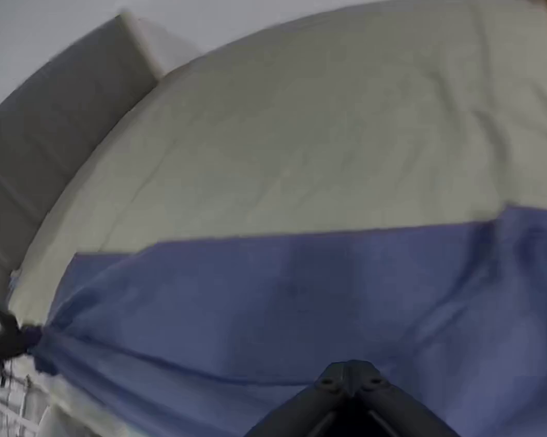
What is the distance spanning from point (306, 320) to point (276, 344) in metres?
0.026

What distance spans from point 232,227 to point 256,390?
15.9 cm

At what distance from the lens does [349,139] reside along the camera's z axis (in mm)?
299

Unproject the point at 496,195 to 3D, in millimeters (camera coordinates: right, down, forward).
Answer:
(170, -22, 182)

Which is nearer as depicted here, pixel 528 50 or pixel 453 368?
pixel 453 368

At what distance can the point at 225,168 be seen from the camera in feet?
1.202

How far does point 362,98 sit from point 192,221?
256 millimetres

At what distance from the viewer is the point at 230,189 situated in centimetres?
33.1

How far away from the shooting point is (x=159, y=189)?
1.363 feet

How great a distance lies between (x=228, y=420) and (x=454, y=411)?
0.132 meters

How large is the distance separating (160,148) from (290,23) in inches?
28.00

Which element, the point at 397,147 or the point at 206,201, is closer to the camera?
the point at 397,147

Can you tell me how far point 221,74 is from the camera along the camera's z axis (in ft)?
2.324

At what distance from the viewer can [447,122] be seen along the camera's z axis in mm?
256

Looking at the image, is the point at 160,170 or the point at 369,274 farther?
the point at 160,170

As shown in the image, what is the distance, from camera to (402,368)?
132 mm

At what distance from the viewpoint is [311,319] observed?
182mm

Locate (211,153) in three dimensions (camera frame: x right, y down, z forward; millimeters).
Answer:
(-90, -92, 412)

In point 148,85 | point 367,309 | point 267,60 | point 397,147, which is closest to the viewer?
point 367,309

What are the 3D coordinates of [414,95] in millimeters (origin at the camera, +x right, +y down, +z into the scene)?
(162, -155, 310)

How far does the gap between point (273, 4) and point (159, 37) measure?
0.510 meters

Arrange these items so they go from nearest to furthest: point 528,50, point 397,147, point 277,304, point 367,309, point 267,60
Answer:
point 367,309, point 277,304, point 397,147, point 528,50, point 267,60

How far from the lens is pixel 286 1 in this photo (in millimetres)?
882
